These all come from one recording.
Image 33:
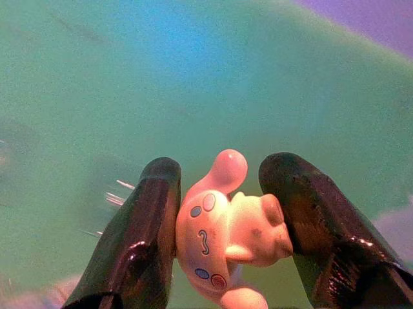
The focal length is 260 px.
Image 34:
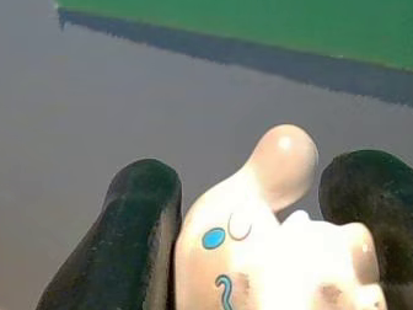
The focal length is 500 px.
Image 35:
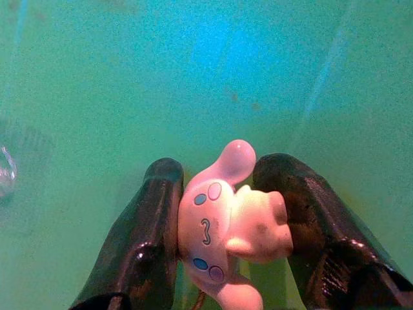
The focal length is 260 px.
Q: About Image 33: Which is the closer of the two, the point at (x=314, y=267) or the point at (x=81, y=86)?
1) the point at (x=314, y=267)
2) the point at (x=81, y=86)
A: 1
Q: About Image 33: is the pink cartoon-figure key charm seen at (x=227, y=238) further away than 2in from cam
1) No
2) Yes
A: 2
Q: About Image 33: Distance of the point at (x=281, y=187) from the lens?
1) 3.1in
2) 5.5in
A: 1
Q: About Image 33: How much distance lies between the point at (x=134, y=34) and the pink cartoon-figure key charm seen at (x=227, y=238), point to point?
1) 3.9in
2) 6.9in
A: 1
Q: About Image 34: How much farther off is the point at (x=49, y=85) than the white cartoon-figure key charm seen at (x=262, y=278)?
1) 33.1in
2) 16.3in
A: 2
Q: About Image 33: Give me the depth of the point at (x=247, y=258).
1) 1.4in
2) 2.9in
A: 2
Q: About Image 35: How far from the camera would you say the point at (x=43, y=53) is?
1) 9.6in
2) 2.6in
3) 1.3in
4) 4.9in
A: 4
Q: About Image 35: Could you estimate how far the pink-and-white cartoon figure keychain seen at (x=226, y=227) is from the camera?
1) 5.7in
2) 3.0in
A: 2
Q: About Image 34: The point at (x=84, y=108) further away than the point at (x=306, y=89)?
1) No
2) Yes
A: 2
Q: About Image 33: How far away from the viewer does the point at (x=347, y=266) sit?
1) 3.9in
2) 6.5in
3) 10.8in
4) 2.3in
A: 4
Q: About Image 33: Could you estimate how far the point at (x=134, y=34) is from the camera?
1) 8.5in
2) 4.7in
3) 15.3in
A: 2
